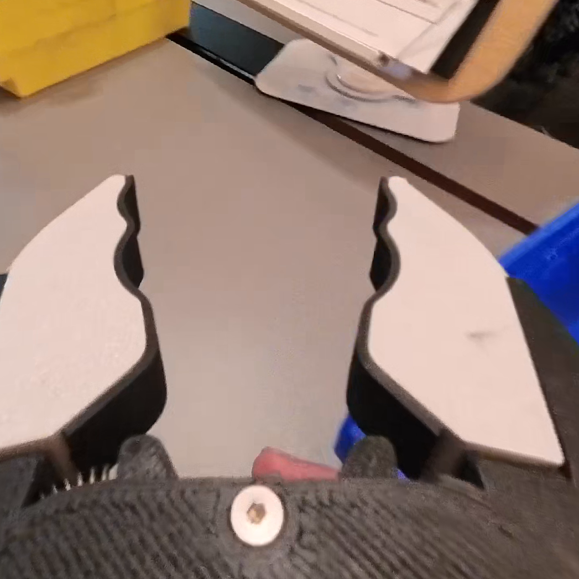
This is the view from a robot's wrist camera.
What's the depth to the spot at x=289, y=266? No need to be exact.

33 centimeters

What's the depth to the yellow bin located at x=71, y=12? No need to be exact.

38 centimeters

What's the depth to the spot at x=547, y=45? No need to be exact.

211 centimeters

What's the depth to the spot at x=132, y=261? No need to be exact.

10 centimeters

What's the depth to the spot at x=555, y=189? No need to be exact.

43 centimeters

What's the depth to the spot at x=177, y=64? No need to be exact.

48 centimeters

